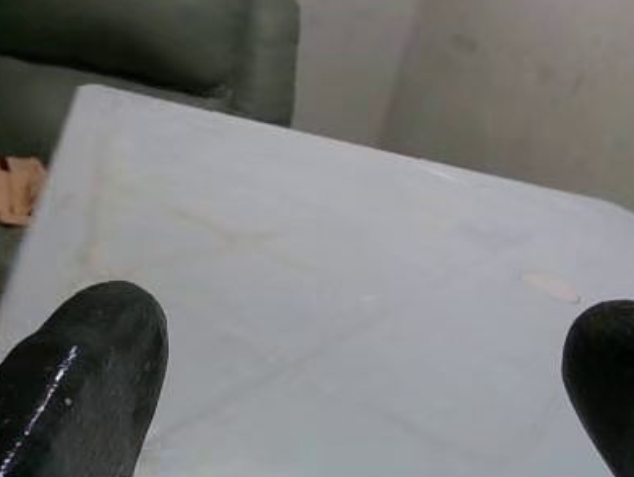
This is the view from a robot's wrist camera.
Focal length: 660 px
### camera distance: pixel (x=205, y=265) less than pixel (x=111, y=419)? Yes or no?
No.

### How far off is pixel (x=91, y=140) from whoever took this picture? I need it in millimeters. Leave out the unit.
565

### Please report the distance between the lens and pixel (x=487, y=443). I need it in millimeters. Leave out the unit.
300

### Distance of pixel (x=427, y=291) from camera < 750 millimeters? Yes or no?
Yes.

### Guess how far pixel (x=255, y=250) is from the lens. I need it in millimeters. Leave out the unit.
438

